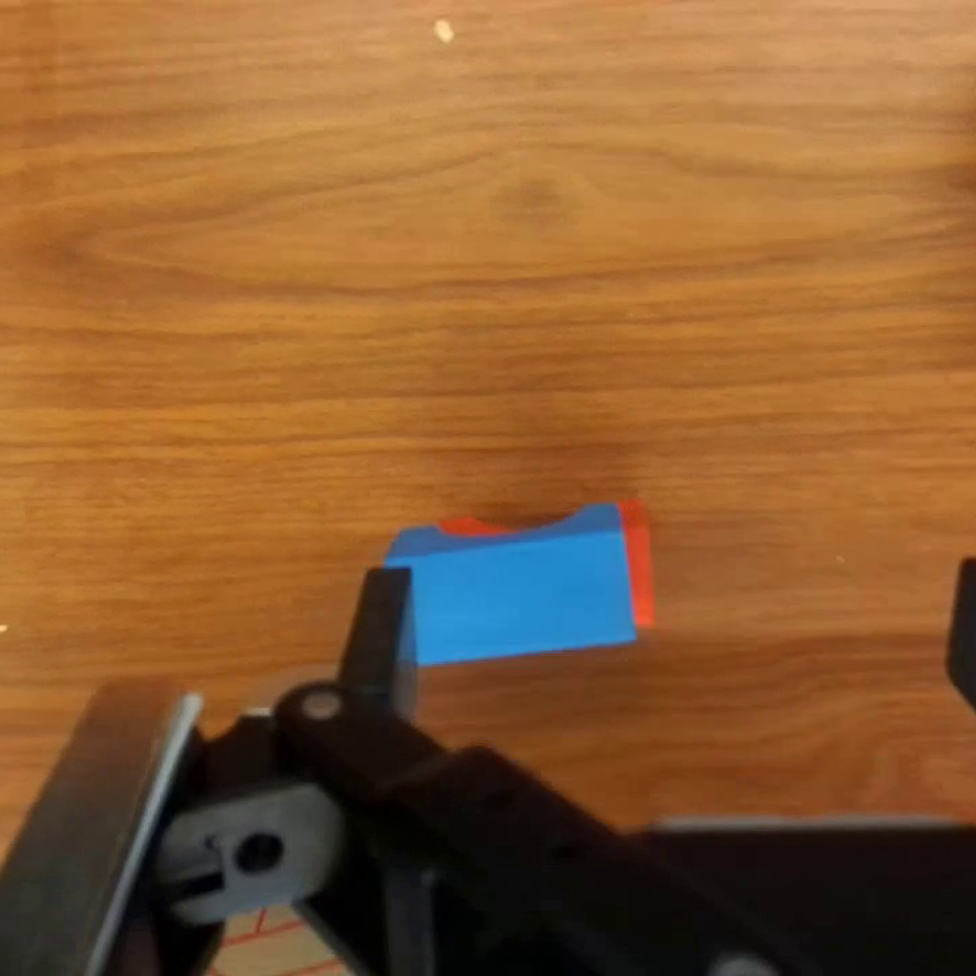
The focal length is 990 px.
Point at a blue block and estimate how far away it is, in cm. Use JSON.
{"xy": [515, 591], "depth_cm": 26.0}
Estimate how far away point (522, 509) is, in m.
0.309
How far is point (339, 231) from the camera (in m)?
0.287
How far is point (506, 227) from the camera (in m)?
0.285
